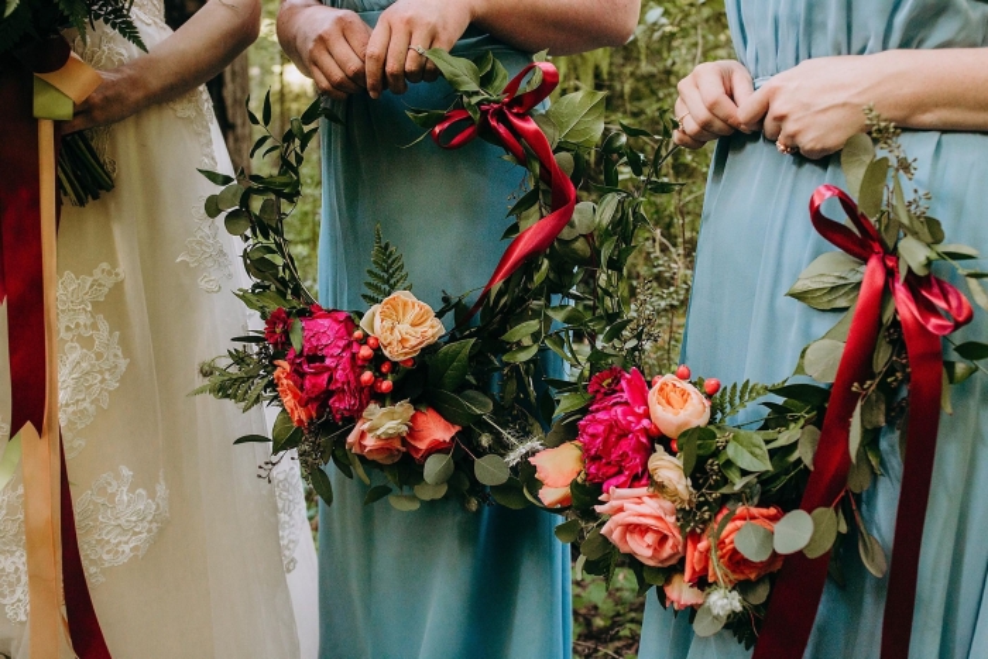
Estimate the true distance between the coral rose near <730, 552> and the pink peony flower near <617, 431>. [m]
It comes to 0.134 meters.
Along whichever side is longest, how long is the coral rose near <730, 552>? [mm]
Best guess, 85 millimeters.
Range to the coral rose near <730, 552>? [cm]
Looks like 100.9 centimeters.
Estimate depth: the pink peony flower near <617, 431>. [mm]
Maybe 1073 millimeters.
